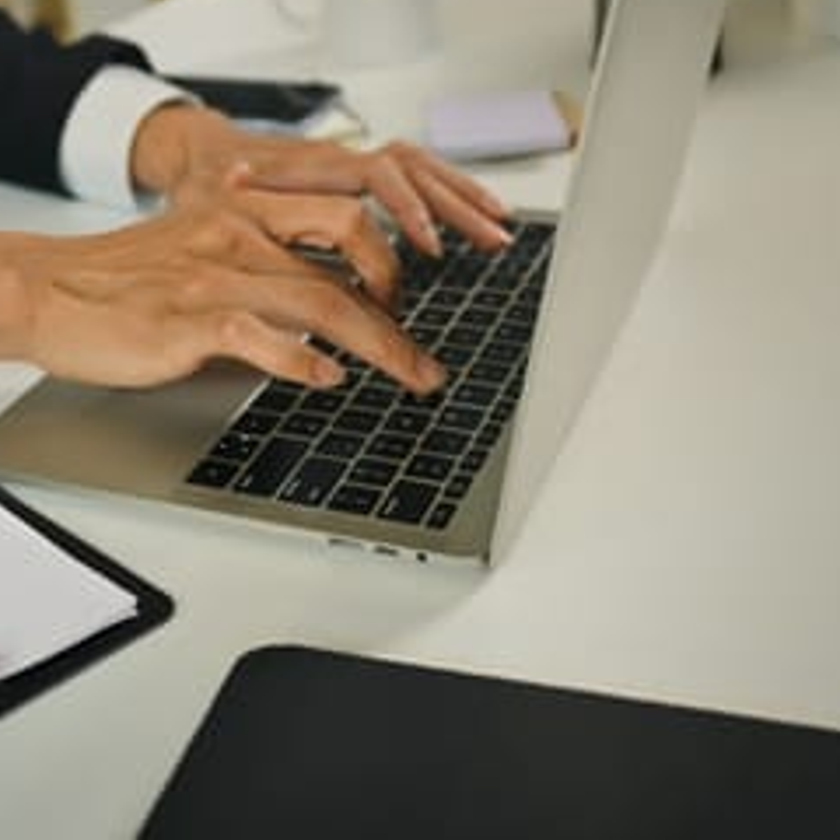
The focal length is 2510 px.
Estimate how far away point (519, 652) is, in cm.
89.8
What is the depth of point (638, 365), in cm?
107.5
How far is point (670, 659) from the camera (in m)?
0.891
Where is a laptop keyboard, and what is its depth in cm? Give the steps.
Position in the image: (390, 421)
Edges: (260, 498), (551, 246)
Size in pixels = sqrt((551 - 260)**2 + (498 - 246)**2) = 385 px
Actual size ~ 15.5 cm
Distance = focal length * actual size / size in pixels = 2510 * 15.5 / 385 = 101.1 cm
